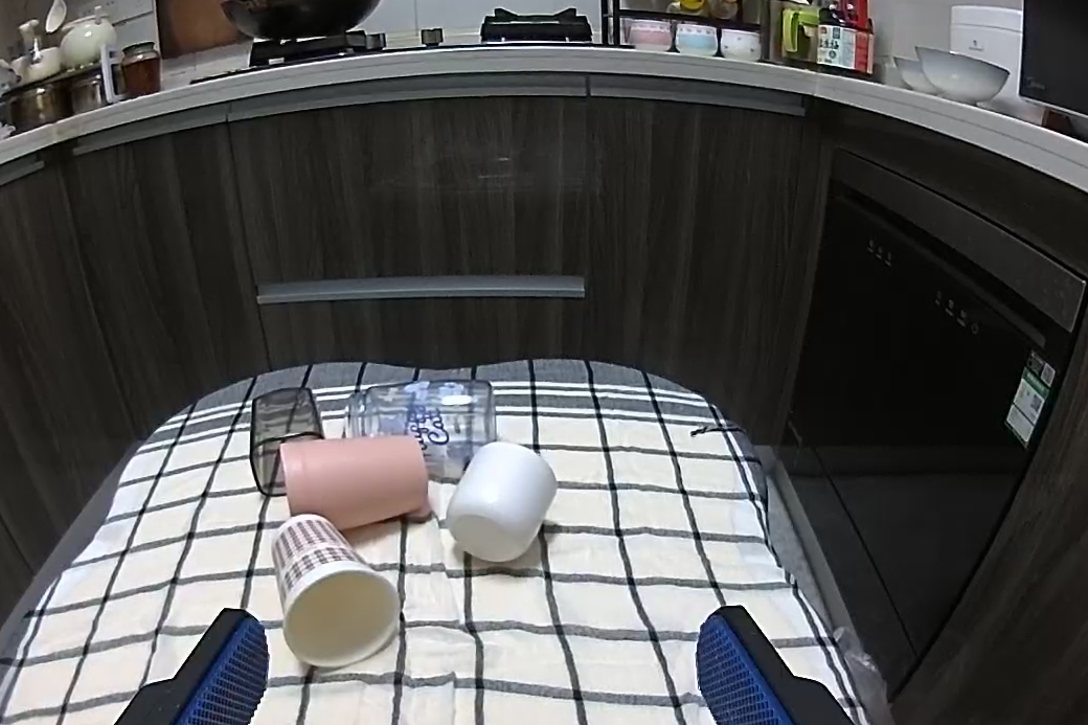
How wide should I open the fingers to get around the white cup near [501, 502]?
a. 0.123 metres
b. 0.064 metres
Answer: b
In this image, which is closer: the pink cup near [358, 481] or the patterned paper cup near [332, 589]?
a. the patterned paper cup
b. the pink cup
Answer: a
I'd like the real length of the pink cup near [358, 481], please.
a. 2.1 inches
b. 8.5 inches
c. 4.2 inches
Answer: c
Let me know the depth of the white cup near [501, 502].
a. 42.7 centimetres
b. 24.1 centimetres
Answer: a
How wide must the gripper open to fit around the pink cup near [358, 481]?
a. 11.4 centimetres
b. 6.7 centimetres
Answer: b
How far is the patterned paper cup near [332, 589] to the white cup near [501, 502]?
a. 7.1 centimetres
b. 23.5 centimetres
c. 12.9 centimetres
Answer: c
